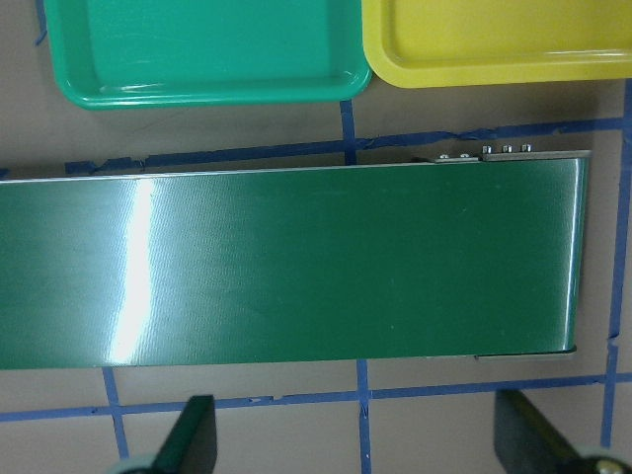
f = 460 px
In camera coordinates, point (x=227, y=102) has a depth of 0.363 metres.
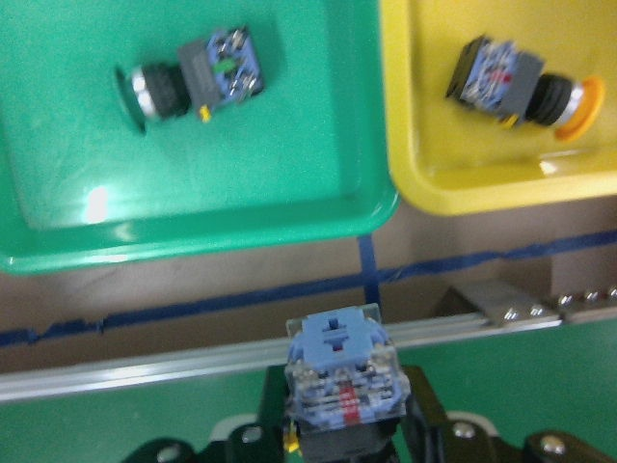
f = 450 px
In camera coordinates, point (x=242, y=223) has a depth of 0.270 metres.
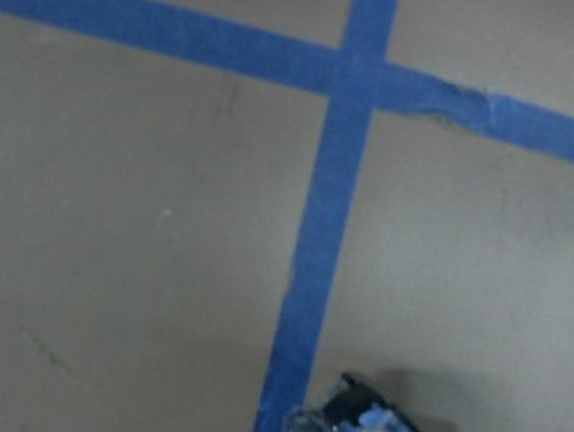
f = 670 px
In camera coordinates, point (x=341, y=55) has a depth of 0.146 metres.
